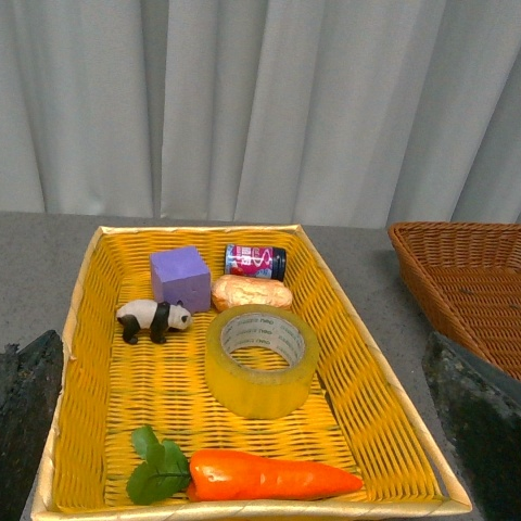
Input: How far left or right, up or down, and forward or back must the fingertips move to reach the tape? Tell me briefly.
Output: Should be 3.9 centimeters right, 22.3 centimeters down and 19.8 centimeters forward.
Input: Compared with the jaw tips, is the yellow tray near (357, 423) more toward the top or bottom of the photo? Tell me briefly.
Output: The yellow tray near (357, 423) is closer to the bottom edge than the jaw tips.
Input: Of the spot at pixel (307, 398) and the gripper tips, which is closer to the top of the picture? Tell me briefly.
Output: The gripper tips are nearer the top of the picture than the spot at pixel (307, 398).
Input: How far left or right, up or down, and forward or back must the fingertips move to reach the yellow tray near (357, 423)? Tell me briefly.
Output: Should be 13.2 centimeters right, 24.8 centimeters down and 18.5 centimeters forward.
